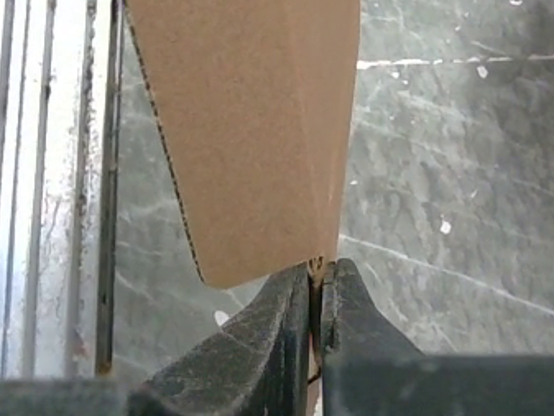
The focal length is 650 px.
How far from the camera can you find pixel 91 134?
46.6 centimetres

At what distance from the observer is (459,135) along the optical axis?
429mm

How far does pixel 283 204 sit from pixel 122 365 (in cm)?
35.3

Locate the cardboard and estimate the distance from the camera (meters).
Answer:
(237, 13), 0.097 meters

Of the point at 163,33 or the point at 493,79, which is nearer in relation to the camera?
the point at 163,33

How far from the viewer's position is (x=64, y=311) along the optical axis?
0.449 meters

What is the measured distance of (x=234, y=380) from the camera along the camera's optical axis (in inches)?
3.25

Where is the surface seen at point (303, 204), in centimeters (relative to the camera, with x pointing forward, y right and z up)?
(11.7, 0.5, 0.1)

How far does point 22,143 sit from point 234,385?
432mm

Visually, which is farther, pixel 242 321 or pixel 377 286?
pixel 377 286

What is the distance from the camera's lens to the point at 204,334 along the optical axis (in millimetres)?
434

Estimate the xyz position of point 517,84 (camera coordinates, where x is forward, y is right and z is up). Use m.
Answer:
(0.429, 0.165, 0.085)

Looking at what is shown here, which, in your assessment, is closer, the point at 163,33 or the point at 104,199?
the point at 163,33

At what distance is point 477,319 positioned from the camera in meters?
0.410

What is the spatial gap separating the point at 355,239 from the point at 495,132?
12.0 centimetres

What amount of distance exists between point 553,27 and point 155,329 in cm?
34.2

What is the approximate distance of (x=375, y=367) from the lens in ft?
0.117

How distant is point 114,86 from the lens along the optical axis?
0.469 metres
